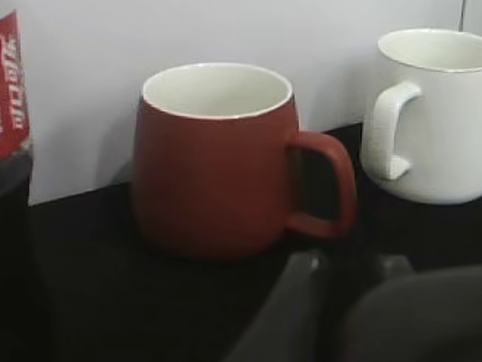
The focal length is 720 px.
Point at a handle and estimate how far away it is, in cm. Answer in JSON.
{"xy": [378, 159], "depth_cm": 40.2}
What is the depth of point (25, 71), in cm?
37.3
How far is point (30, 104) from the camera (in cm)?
38.0
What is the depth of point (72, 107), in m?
0.395
